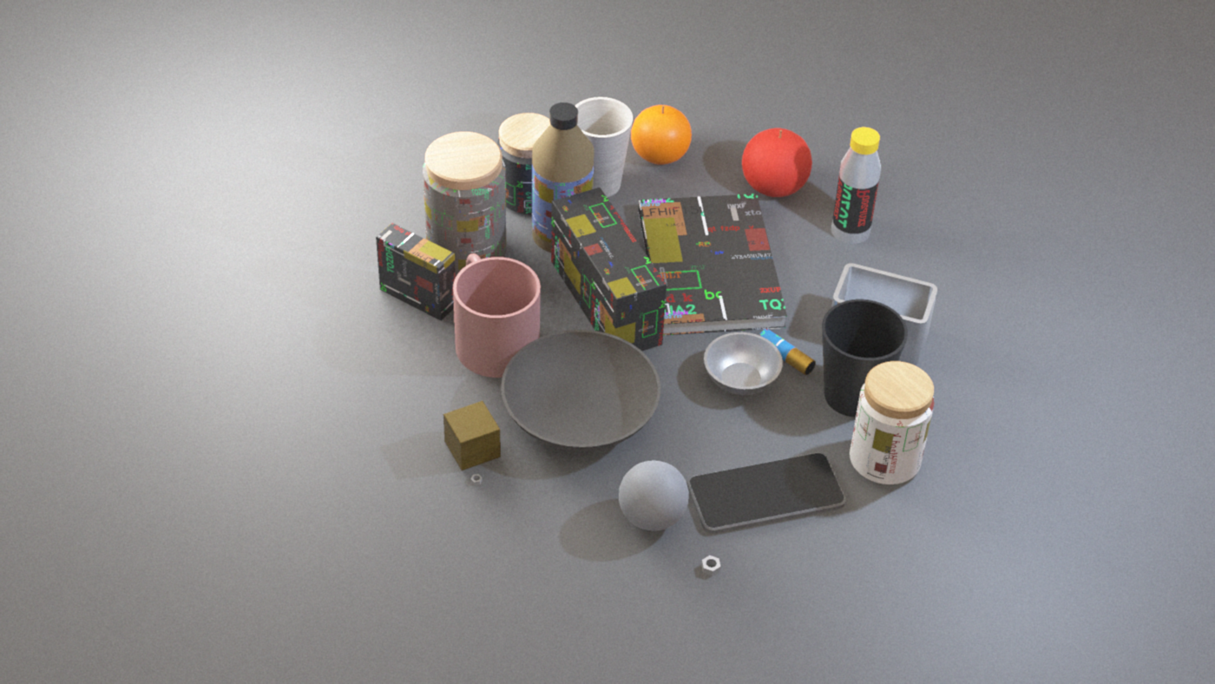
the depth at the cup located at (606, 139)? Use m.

2.13 m

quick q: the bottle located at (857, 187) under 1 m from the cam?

nope

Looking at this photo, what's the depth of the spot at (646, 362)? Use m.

1.98 m

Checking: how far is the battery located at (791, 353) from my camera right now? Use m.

2.02 m

